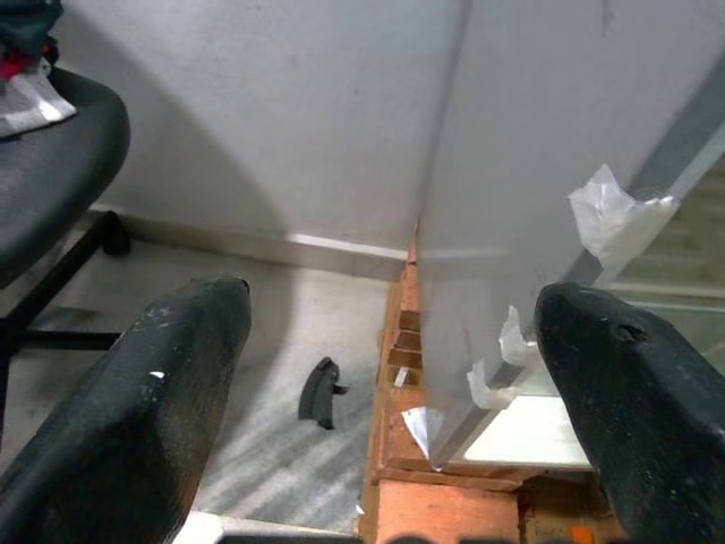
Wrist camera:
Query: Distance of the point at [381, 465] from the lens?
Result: Close to 630 mm.
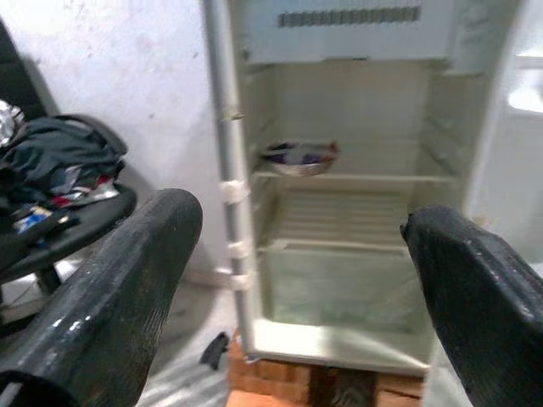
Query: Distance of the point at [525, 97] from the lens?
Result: Close to 344 mm.
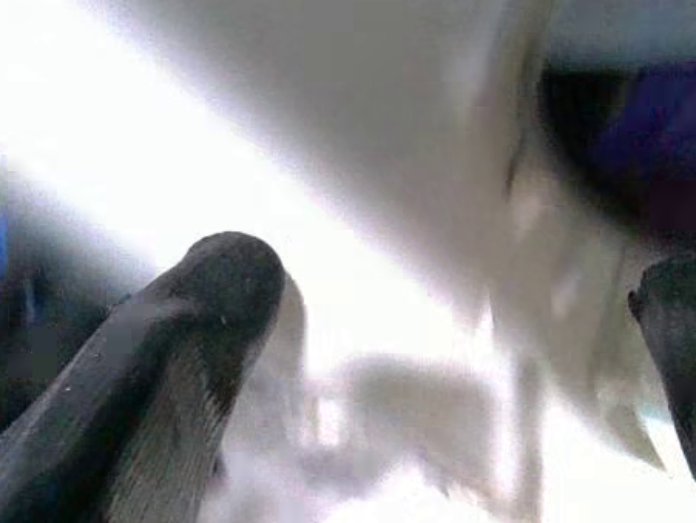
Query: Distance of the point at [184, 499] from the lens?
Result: Close to 76 mm.
